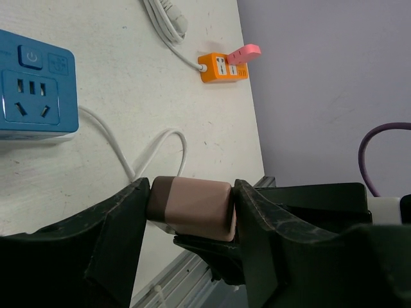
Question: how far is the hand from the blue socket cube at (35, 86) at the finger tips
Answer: About 11.6 cm straight-line.

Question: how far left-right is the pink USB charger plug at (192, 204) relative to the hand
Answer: Maybe 0.1 cm right.

